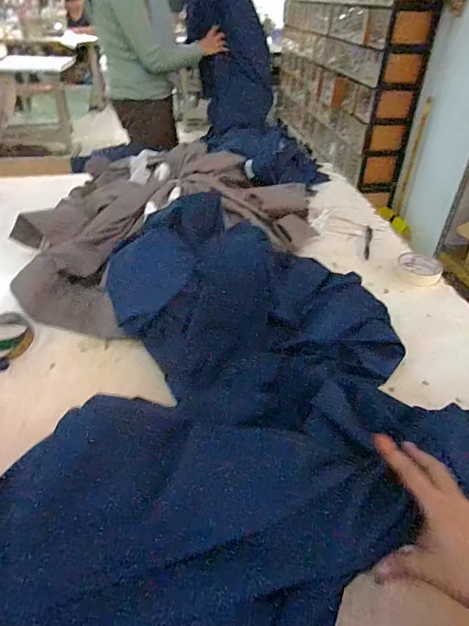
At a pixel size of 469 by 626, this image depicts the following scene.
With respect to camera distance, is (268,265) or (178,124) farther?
(178,124)

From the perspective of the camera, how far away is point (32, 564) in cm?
36.5

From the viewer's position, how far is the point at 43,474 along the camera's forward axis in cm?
39.0

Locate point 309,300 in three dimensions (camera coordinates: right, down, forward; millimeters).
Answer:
(119, -24, 614)

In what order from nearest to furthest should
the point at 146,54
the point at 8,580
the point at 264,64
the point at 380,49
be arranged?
the point at 8,580, the point at 146,54, the point at 264,64, the point at 380,49

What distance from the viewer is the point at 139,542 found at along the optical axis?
402 mm

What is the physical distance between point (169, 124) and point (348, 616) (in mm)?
1745

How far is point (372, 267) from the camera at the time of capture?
0.79m

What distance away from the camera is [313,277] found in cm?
65.0

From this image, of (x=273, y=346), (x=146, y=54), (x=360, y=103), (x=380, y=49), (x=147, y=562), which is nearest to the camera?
(x=147, y=562)

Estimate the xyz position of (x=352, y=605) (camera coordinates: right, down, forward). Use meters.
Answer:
(0.106, 0.257, 0.368)

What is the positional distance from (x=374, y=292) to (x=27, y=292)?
0.62m

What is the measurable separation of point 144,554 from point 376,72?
2.32 metres

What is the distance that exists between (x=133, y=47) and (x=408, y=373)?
1.51 metres

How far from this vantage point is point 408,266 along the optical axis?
2.545ft

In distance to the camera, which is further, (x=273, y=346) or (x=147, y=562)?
(x=273, y=346)

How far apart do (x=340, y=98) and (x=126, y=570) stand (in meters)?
2.59

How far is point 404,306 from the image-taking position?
2.266ft

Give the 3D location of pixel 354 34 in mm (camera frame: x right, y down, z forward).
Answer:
(670, -1551, 2060)

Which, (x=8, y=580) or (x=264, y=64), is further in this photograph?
(x=264, y=64)

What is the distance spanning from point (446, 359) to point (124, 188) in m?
0.63

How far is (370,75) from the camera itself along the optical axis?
200.8cm

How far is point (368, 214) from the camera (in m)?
0.96
